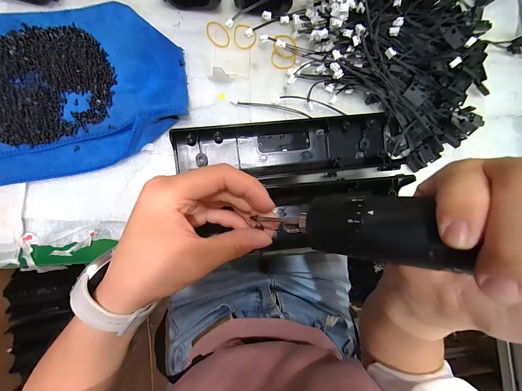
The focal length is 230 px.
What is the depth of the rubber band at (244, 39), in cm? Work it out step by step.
Edges: (244, 24), (244, 49)
True span ~ 3.1 cm
Apparent span = 49 - 24 = 25 px
Distance = focal length * true span / apparent span = 230 * 3.1 / 25 = 28.5 cm
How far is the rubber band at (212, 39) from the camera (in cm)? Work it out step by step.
Edges: (208, 22), (227, 46)
True span ~ 3.7 cm
Apparent span = sqrt((227 - 208)**2 + (46 - 22)**2) = 31 px
Distance = focal length * true span / apparent span = 230 * 3.7 / 31 = 27.5 cm
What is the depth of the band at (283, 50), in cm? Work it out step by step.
Edges: (284, 34), (284, 59)
True span ~ 3.0 cm
Apparent span = 59 - 34 = 25 px
Distance = focal length * true span / apparent span = 230 * 3.0 / 25 = 27.6 cm
